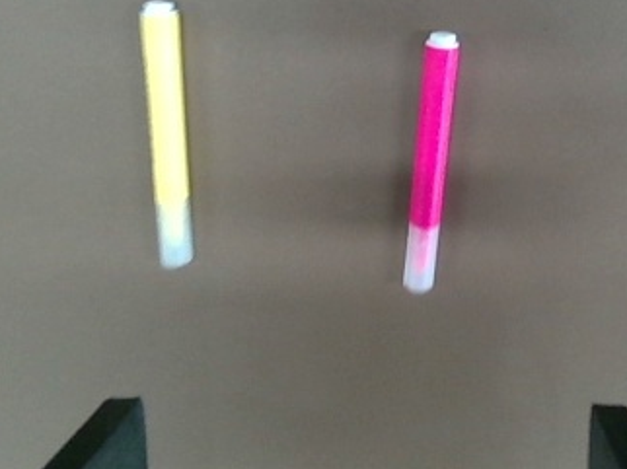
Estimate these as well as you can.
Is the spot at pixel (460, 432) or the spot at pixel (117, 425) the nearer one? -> Looks like the spot at pixel (117, 425).
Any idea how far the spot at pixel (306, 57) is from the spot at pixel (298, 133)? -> Looks like 4 cm.
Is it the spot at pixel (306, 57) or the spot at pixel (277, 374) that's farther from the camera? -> Looks like the spot at pixel (277, 374).
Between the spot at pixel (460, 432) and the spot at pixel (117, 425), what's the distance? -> roughly 32 cm
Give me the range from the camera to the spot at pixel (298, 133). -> The depth is 37 cm.
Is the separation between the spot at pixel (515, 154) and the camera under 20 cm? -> No
